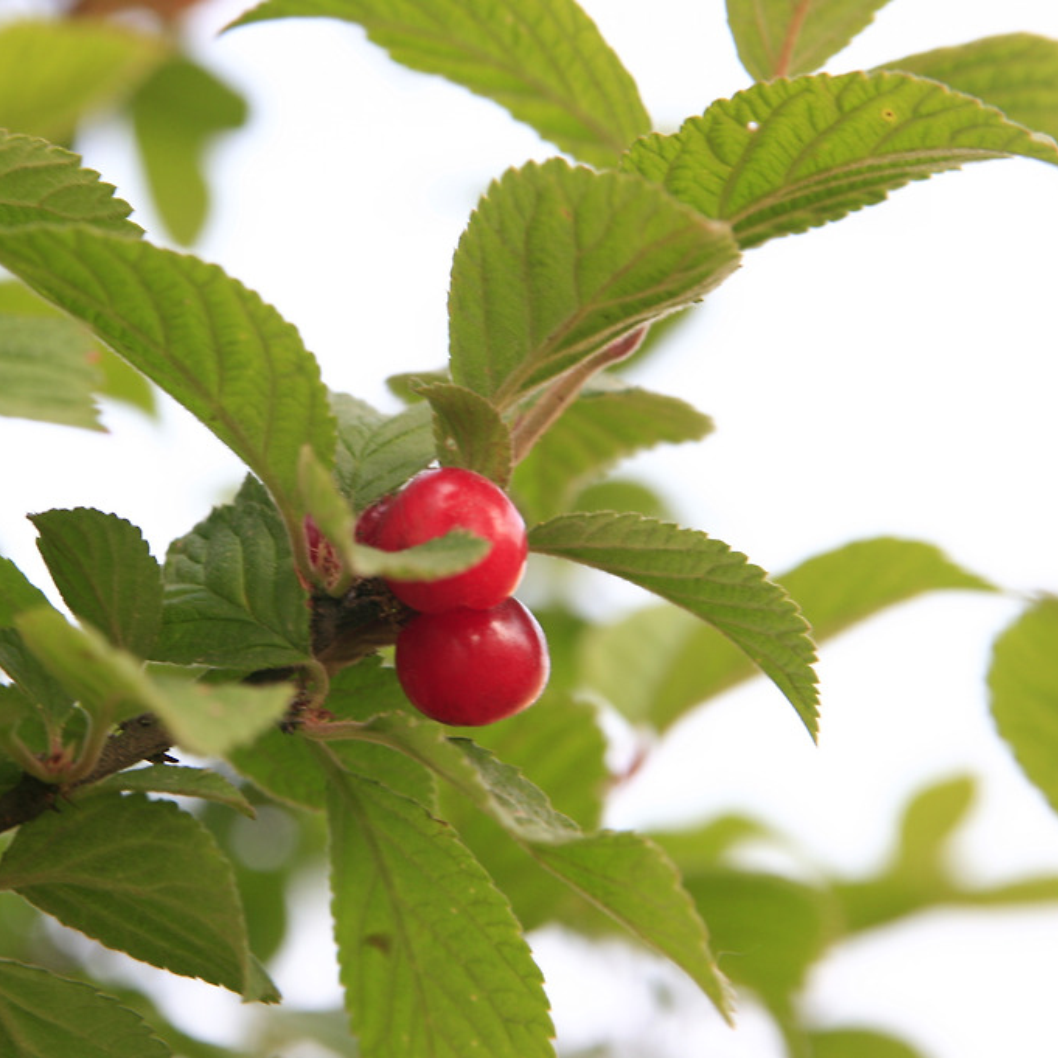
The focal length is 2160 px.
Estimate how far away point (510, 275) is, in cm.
17.1
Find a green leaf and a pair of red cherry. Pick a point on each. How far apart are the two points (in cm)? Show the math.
Green leaf: at (825, 148), depth ≈ 17.1 cm
Pair of red cherry: at (462, 609), depth ≈ 17.2 cm
Offset across the image ≈ 4.6 cm
Depth offset = 17.2 - 17.1 = 0.1 cm
Total distance = √(offset across the image² + depth offset²) = √(4.6² + 0.1²) = 4.6 cm
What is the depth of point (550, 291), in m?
0.17
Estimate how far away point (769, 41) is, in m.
0.21
